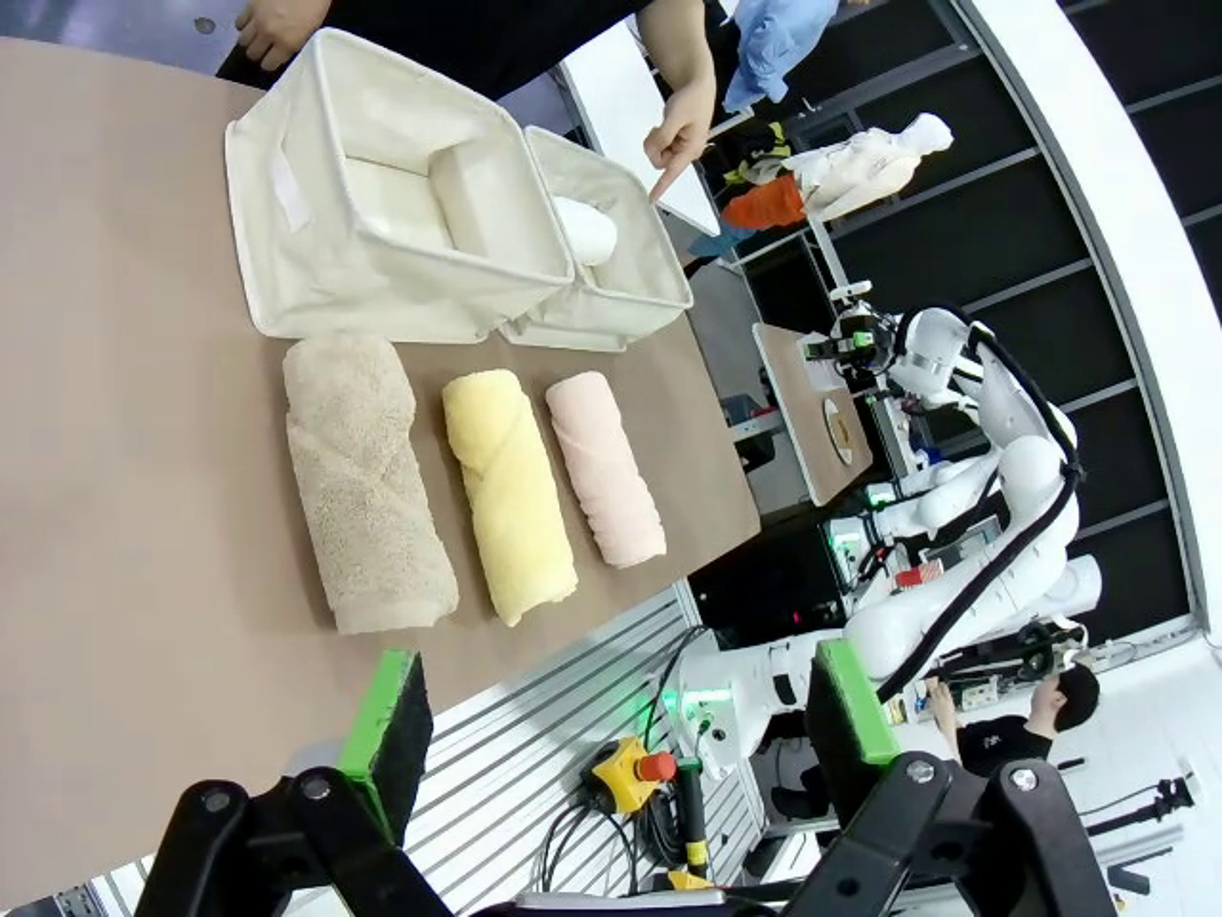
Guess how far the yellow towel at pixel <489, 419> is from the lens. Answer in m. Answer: 0.586 metres
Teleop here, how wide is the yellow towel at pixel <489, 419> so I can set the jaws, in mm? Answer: 75 millimetres
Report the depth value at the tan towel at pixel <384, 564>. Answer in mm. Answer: 422 millimetres
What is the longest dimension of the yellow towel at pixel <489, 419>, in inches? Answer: 8.1 inches
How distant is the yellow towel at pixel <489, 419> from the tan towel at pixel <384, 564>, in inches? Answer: 7.8 inches
